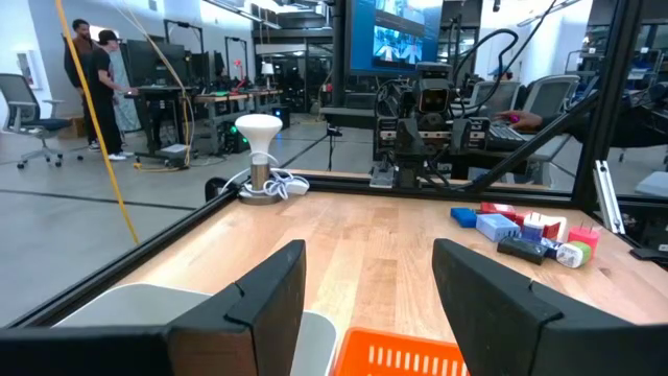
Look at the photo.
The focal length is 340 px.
How far ahead of the fingertips, along the approach axis, is the orange tray at (379, 353)?
A. 10.2 centimetres
B. 31.5 centimetres
C. 17.9 centimetres
A
In the wrist image, what vertical offset does the orange tray at (379, 353) have from the end effector's pointing axis?
A. 14.8 centimetres down
B. 14.8 centimetres up
A
Should the TCP slide left or right to align with the orange tray at (379, 353)?
A. right
B. left
A
